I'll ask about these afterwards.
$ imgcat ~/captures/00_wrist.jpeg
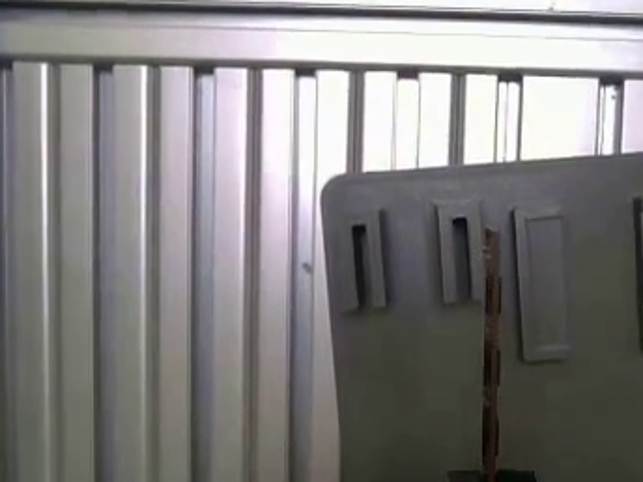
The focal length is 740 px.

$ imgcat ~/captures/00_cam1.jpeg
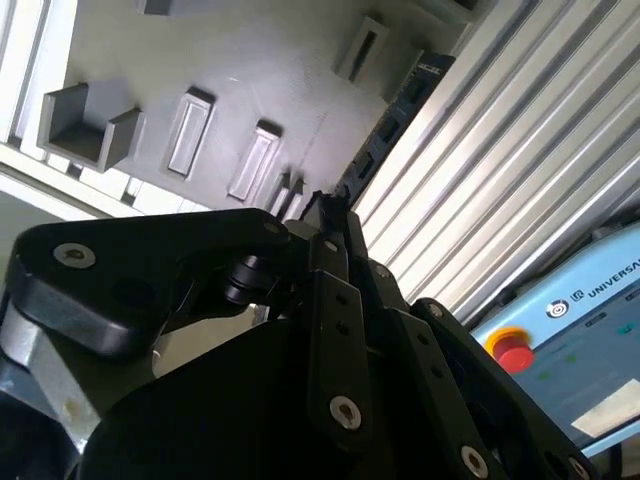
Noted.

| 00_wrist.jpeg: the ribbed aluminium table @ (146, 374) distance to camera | 30.7 centimeters |
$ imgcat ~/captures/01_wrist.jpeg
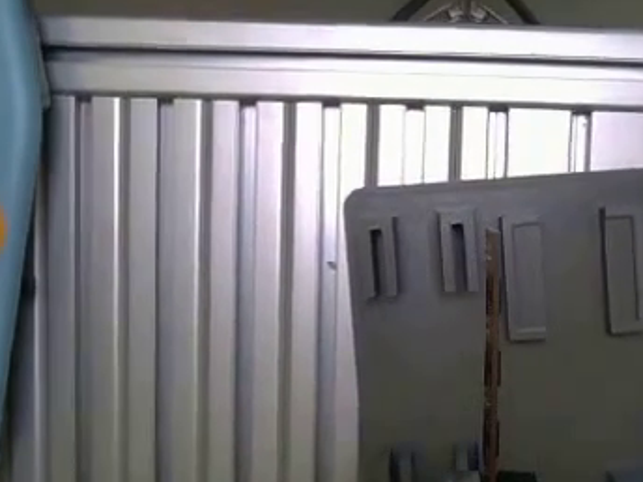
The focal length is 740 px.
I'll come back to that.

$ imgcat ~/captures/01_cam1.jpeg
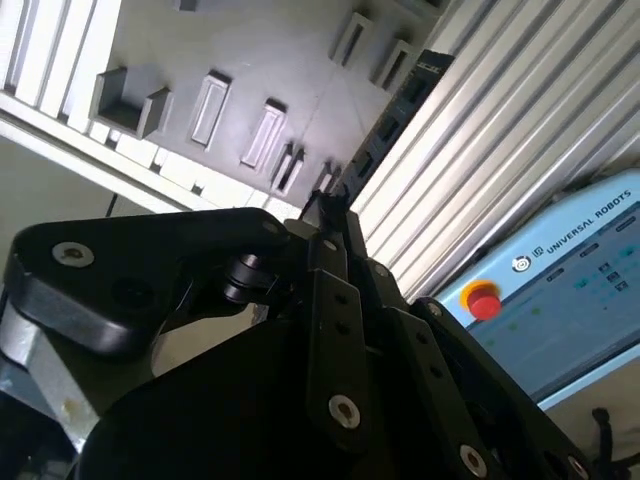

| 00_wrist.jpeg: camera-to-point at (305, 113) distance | 29.4 centimeters |
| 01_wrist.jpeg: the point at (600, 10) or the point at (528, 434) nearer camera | the point at (528, 434) |
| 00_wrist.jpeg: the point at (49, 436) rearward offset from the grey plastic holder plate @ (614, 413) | 4.2 centimeters |
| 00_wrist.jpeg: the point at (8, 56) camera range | 31.0 centimeters |
